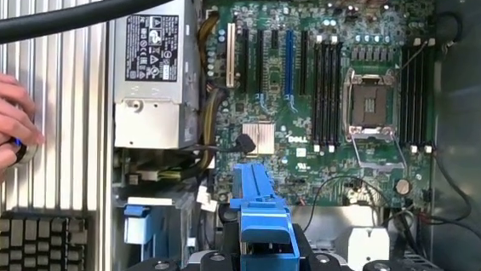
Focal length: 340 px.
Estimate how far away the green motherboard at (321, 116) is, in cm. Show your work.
Real span ≈ 25.6 cm
Edges: (320, 1), (322, 181)
Apparent span = √((322 - 320)² + (181 - 1)²) = 180 px
Distance from the camera = focal length × real span / apparent span = 340 × 25.6 / 180 = 48.4 cm
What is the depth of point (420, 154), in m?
0.477
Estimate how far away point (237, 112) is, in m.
0.475
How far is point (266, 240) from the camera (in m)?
0.115
